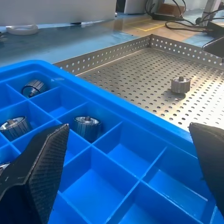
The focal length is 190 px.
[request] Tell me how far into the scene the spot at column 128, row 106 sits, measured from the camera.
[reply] 20.9 centimeters
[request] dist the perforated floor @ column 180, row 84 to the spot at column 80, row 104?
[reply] 21.7 centimeters
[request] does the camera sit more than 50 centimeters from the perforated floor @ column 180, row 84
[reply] no
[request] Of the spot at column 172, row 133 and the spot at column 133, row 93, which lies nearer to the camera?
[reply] the spot at column 172, row 133
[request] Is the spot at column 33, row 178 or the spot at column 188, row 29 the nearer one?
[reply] the spot at column 33, row 178
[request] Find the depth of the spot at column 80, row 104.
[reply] 24.9 centimeters
